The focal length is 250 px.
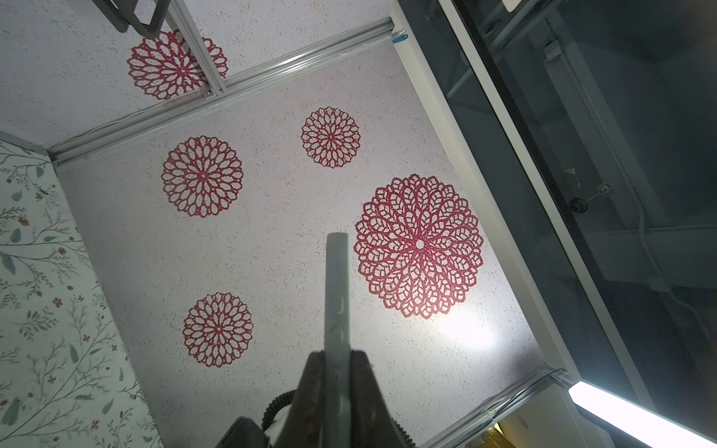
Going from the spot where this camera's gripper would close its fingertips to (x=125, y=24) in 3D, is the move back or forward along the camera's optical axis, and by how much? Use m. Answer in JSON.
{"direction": "forward", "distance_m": 0.267}

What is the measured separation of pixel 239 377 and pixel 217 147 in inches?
22.25

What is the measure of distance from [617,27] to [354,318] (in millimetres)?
2524

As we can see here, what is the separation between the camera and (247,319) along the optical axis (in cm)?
65.2

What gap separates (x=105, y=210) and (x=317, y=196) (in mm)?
538

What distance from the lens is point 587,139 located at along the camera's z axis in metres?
1.81

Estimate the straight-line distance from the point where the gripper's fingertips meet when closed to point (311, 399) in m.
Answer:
0.03

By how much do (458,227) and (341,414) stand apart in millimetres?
750

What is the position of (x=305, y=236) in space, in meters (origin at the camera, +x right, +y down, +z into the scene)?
(-0.088, 0.036, 0.687)

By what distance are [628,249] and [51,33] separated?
9.355 feet

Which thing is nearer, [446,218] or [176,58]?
[176,58]

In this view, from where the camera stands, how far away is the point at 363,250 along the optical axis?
699 mm

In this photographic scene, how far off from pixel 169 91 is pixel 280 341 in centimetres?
65.7

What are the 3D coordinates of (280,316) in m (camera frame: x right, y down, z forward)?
(-0.149, 0.232, 0.661)

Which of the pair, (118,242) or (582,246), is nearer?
(118,242)

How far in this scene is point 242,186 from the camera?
2.241ft

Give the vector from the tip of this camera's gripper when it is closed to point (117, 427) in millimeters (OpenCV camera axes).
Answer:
(-402, 303, 367)

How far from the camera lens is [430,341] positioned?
0.69 meters

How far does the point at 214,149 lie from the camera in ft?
2.25

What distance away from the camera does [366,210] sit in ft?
2.33

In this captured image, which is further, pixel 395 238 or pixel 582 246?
pixel 582 246

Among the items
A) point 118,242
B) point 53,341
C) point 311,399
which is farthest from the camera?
point 118,242

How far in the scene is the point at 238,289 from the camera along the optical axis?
65.7 cm

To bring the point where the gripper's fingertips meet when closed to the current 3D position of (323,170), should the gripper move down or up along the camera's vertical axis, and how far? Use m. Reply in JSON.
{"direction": "up", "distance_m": 0.187}

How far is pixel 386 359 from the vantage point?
67.7 centimetres

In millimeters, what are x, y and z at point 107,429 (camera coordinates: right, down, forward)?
(-405, 345, 443)

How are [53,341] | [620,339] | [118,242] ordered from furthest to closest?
[620,339] → [118,242] → [53,341]
